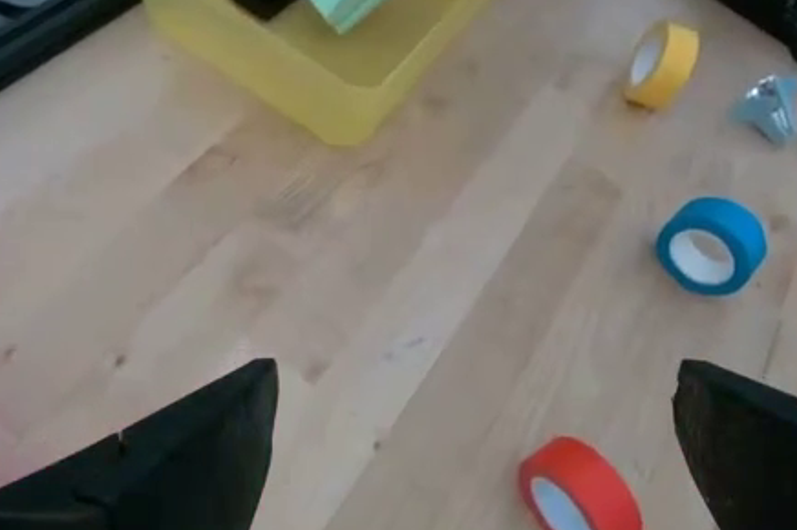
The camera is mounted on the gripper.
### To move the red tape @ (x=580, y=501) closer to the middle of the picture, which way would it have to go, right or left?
left

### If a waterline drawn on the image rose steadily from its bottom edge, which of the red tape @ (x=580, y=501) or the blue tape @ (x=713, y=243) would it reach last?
the blue tape

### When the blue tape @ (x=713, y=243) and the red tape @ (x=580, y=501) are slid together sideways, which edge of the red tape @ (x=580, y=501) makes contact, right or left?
right

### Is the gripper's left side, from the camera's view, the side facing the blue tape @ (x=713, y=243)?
no

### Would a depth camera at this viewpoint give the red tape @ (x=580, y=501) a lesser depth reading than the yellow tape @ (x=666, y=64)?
yes

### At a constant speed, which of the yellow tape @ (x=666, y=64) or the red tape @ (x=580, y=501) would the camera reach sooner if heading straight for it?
the red tape

